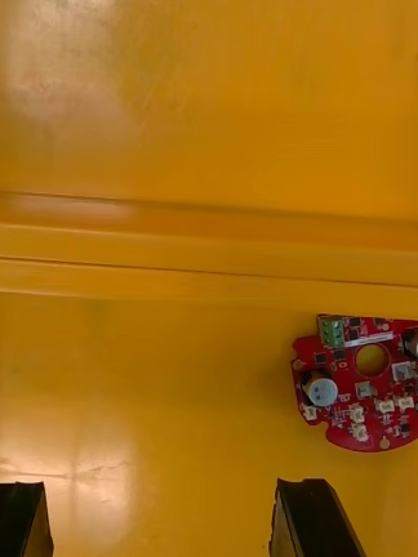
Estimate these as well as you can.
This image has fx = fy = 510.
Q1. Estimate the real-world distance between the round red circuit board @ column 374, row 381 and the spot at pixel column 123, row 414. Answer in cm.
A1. 15 centimetres

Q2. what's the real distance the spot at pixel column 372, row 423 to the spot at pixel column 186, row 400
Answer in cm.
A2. 11 centimetres

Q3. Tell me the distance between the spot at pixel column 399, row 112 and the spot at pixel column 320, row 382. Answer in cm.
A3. 15 centimetres

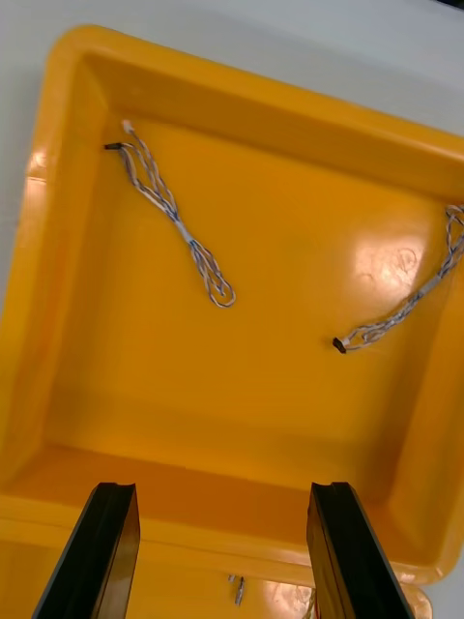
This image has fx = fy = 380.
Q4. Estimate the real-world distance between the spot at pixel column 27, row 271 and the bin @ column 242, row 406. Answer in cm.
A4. 19 centimetres

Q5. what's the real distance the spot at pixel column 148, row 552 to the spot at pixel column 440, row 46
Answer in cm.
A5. 43 centimetres

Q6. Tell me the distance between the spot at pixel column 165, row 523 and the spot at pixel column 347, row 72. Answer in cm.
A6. 36 centimetres

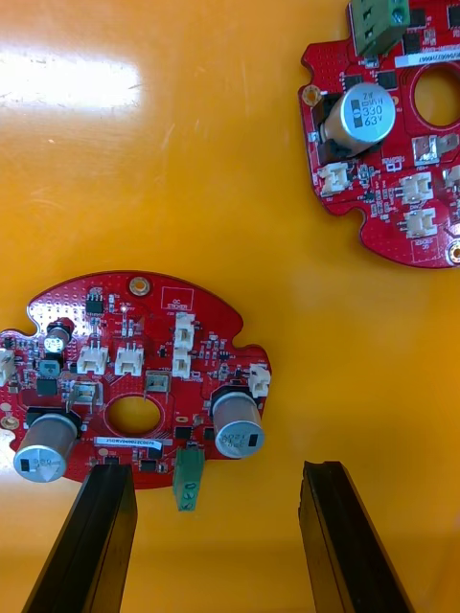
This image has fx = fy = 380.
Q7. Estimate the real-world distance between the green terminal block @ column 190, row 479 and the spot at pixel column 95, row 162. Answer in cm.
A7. 11 centimetres

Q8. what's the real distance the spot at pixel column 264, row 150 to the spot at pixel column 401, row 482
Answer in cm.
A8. 15 centimetres

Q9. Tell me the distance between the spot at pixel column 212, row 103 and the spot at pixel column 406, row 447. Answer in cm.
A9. 16 centimetres

